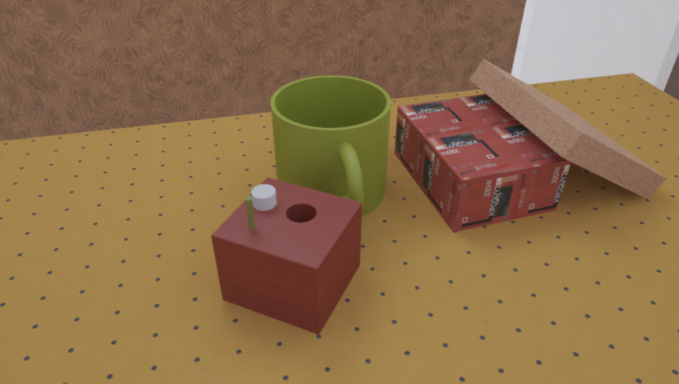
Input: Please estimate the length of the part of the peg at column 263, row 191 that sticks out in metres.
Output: 0.009
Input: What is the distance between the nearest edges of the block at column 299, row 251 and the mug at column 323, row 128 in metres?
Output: 0.009
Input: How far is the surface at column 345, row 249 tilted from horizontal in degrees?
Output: 90
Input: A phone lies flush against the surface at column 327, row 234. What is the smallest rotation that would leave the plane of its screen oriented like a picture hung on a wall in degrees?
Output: 90
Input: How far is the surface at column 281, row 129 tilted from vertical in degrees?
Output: 0
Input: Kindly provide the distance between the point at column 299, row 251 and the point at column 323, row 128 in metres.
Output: 0.098
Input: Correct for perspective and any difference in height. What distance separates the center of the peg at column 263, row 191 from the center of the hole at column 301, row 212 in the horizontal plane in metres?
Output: 0.025
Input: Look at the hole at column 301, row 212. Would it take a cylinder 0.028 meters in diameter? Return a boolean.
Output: False
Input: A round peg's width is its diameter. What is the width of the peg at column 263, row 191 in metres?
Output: 0.015
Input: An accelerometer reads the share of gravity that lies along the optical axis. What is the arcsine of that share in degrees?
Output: 36
